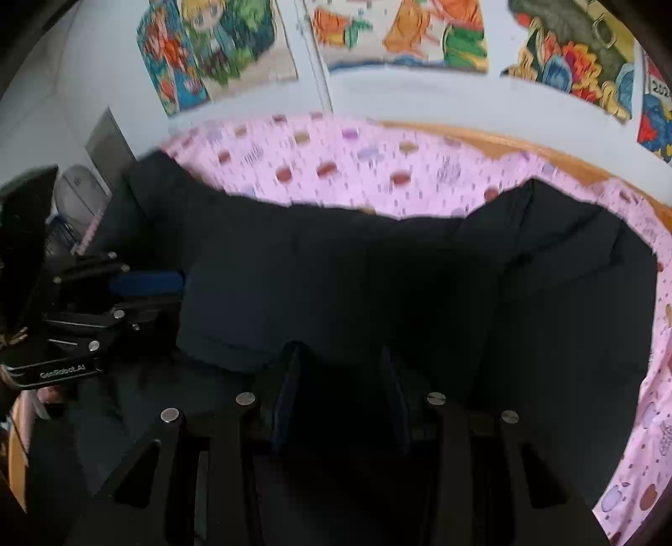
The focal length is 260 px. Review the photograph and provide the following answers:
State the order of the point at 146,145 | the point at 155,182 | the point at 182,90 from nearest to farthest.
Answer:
1. the point at 155,182
2. the point at 182,90
3. the point at 146,145

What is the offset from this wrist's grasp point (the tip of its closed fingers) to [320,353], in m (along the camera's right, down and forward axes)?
(-0.009, -0.006, -0.022)

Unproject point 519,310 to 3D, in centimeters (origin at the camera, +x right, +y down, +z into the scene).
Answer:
(8.3, 1.3, 10.0)

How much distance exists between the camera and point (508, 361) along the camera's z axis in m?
0.092

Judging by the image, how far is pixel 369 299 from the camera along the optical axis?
105 mm

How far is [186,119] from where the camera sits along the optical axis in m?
0.506

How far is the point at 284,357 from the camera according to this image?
0.332 feet

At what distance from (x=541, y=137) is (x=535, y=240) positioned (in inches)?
12.29

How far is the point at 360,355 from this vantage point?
0.104m

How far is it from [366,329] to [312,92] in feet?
1.450

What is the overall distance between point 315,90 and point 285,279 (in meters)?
0.417

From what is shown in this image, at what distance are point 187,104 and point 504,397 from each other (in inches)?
30.47

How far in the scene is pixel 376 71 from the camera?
29.6 centimetres

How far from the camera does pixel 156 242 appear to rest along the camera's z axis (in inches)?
7.36

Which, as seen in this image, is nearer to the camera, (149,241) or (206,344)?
(206,344)

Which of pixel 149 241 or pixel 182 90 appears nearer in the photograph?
pixel 149 241

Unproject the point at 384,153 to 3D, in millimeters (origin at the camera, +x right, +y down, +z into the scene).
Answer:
(40, -116, 214)

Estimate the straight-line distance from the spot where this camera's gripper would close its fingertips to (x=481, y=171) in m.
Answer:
0.191

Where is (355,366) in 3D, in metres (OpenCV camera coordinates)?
(0.007, 0.034, 0.103)

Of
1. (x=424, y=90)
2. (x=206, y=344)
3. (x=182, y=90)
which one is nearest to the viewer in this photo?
(x=206, y=344)

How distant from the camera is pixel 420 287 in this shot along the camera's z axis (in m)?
0.103

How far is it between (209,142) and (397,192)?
0.778 ft

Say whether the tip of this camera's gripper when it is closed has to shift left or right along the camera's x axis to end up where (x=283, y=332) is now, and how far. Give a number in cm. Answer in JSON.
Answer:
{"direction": "left", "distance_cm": 2.5}

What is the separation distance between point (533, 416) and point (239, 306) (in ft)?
0.453

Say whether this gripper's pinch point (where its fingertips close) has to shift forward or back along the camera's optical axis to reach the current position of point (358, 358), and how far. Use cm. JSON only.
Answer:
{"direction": "back", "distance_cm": 2.5}

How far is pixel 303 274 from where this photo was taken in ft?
0.358

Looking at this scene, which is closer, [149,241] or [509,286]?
[509,286]
